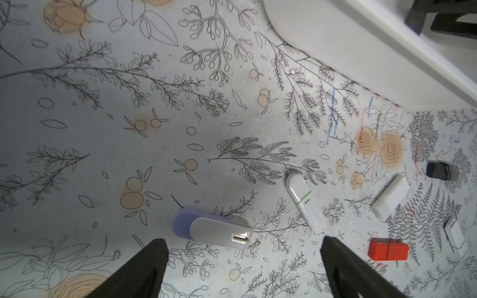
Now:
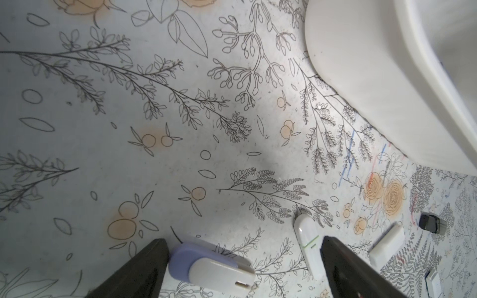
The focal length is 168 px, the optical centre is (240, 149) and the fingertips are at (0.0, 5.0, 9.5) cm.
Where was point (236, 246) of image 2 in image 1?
[233, 208]
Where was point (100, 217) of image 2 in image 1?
[112, 192]
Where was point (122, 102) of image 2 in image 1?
[113, 96]
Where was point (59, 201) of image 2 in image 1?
[79, 182]
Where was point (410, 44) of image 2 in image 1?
out of view
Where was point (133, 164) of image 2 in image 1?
[131, 146]
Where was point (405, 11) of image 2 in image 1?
out of view
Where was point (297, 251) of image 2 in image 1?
[293, 209]
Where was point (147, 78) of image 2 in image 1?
[130, 73]
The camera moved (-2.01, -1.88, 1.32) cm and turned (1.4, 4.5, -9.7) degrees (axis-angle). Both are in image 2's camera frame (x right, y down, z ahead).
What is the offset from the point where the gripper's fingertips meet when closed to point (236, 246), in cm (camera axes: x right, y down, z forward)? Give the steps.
In image 1: (233, 208)
Lens distortion: small
Without the rotation = (233, 208) rotated by (-1.4, -4.5, 9.7) degrees = (209, 210)
Disparity in y = 210 - 246 = -36 px
Pixels from centre = 210 - 149 = 61 px
Depth = (focal length * move down - pixels from centre * move ahead) / disparity = (168 * (-1.88) - 61 * 1.32) / (-36) = (-315.84 - 80.52) / (-36) = -396.36 / (-36) = 11.0 cm
Right of the camera ≈ -0.3 cm
Down from the camera ≈ 6.0 cm
Offset = (right, down, depth) - fingertips = (-0.3, 6.0, 11.0) - (0.0, 5.0, 9.5) = (-0.3, 1.0, 1.5) cm
Is that point where the fingertips would close? maybe
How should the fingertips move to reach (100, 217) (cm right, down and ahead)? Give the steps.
In image 1: (112, 192)
Lens distortion: small
Without the rotation = (112, 192) rotated by (-1.4, -4.5, 9.7) degrees = (83, 174)
Disparity in y = 174 - 217 = -43 px
Pixels from centre = 174 - 149 = 25 px
Depth = (focal length * move down - pixels from centre * move ahead) / disparity = (168 * (-1.88) - 25 * 1.32) / (-43) = (-315.84 - 33) / (-43) = -348.84 / (-43) = 8.1 cm
Right of the camera ≈ -6.8 cm
Down from the camera ≈ 3.1 cm
Offset = (right, down, depth) - fingertips = (-6.8, 3.1, 8.1) - (0.0, 5.0, 9.5) = (-6.8, -1.9, -1.4) cm
Is that point where the fingertips would close? no
